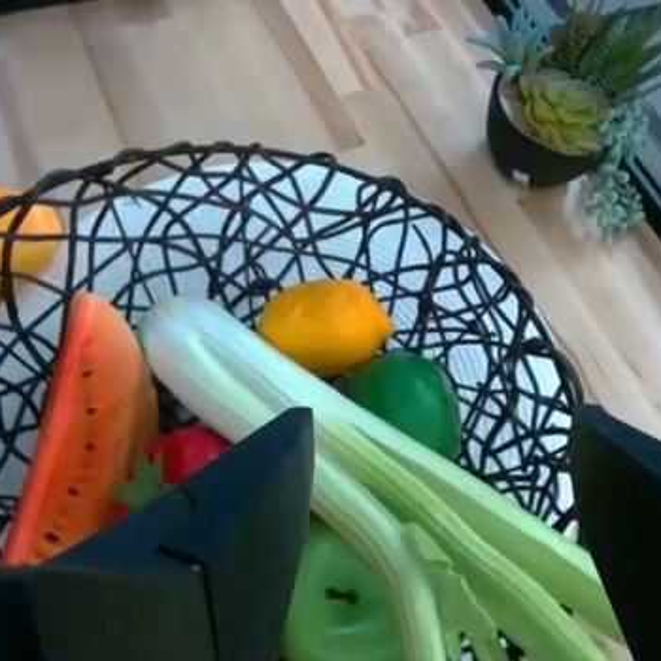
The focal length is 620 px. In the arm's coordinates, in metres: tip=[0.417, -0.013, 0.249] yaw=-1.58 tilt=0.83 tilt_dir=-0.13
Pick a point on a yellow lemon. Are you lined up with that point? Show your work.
Yellow lemon: pixel (325, 323)
Going straight down, the gripper lands at: (373, 556)
Gap right in the picture ≈ -0.024 m
Gap up in the picture ≈ 0.126 m
Picture right, in the arm's axes = (cos(yaw), sin(yaw)) = (cos(-1.58), sin(-1.58)) = (-0.009, -1.000)
Picture up, in the arm's axes = (-sin(yaw), cos(yaw)) = (1.000, -0.009)
Move = gap right · picture right + gap up · picture up = -0.024 · (-0.009, -1.000) + 0.126 · (1.000, -0.009) = (0.126, 0.023) m
Target = tip + move = (0.417, -0.013) + (0.126, 0.023) = (0.543, 0.010) m
Length of the move = √(0.126² + 0.023²) = 0.128 m
Lined up (within 0.02 m)? 0.128 ≥ 0.02, so no
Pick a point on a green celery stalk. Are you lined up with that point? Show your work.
Green celery stalk: pixel (420, 501)
Going straight down, the gripper lands at: (373, 556)
Gap right in the picture ≈ 0.018 m
Gap up in the picture ≈ 0.020 m
Picture right, in the arm's axes = (cos(yaw), sin(yaw)) = (cos(-1.58), sin(-1.58)) = (-0.009, -1.000)
Picture up, in the arm's axes = (-sin(yaw), cos(yaw)) = (1.000, -0.009)
Move = gap right · picture right + gap up · picture up = 0.018 · (-0.009, -1.000) + 0.020 · (1.000, -0.009) = (0.020, -0.018) m
Target = tip + move = (0.417, -0.013) + (0.020, -0.018) = (0.437, -0.031) m
Length of the move = √(0.020² + (-0.018)²) = 0.027 m
Lined up (within 0.02 m)? 0.027 ≥ 0.02, so no
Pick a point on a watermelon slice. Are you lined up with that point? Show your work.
Watermelon slice: pixel (80, 444)
Going straight down, the gripper lands at: (373, 556)
Gap right in the picture ≈ -0.129 m
Gap up in the picture ≈ 0.048 m
Picture right, in the arm's axes = (cos(yaw), sin(yaw)) = (cos(-1.58), sin(-1.58)) = (-0.009, -1.000)
Picture up, in the arm's axes = (-sin(yaw), cos(yaw)) = (1.000, -0.009)
Move = gap right · picture right + gap up · picture up = -0.129 · (-0.009, -1.000) + 0.048 · (1.000, -0.009) = (0.049, 0.129) m
Target = tip + move = (0.417, -0.013) + (0.049, 0.129) = (0.466, 0.116) m
Length of the move = √(0.049² + 0.129²) = 0.138 m
Lined up (within 0.02 m)? 0.138 ≥ 0.02, so no
